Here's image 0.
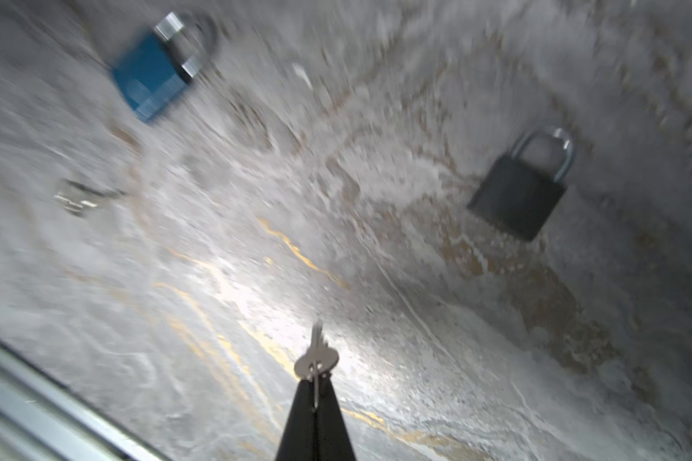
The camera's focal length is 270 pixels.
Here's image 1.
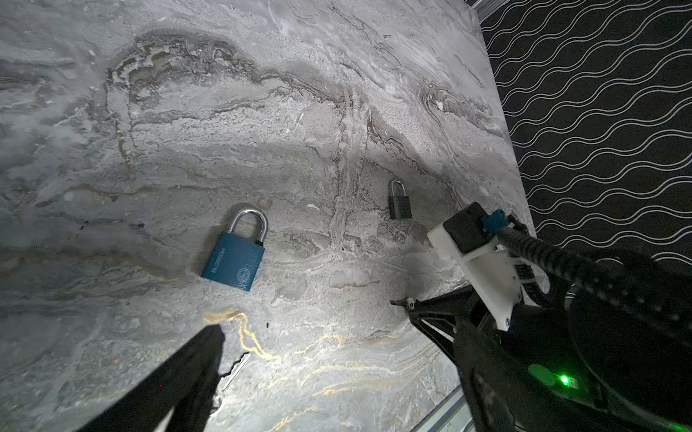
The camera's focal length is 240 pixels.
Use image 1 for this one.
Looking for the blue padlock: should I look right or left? left
